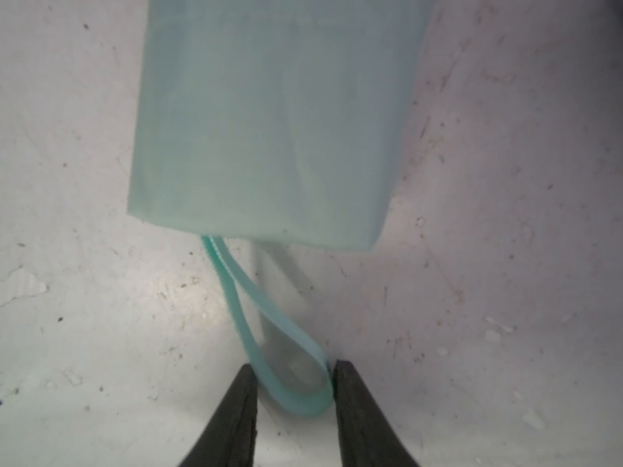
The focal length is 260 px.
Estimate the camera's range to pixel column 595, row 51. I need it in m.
approximately 0.089 m

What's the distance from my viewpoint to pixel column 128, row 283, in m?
approximately 0.092 m

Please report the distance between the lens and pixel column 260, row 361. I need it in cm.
approximately 9.8 cm

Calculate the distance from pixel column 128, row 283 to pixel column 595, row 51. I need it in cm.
approximately 17.2 cm

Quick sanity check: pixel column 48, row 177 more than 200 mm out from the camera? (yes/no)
no

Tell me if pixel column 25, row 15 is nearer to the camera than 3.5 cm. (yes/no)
no

